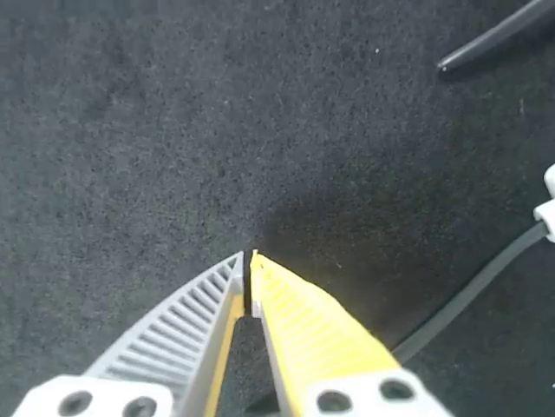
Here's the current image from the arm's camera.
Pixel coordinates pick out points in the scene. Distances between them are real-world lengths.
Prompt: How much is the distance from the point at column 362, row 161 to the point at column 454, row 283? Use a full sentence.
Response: The segment joining the point at column 362, row 161 and the point at column 454, row 283 has a length of 5.1 cm.

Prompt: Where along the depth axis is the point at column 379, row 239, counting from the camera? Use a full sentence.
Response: The point at column 379, row 239 sits 12.9 cm from the camera.

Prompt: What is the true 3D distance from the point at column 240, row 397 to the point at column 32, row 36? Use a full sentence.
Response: Between the point at column 240, row 397 and the point at column 32, row 36, the distance is 14.1 cm.

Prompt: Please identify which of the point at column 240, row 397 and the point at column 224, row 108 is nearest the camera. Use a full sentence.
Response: The nearer to the camera, of the point at column 240, row 397 and the point at column 224, row 108, is the point at column 224, row 108.

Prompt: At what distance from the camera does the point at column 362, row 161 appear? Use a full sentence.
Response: The point at column 362, row 161 lies at roughly 12.4 cm from the camera.

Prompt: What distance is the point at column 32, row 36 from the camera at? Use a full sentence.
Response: Along the camera's viewing axis, the point at column 32, row 36 is 12.3 cm out.

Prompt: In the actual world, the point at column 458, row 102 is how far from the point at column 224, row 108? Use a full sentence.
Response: In the real scene, the point at column 458, row 102 and the point at column 224, row 108 are separated by 7.0 cm, point to point.

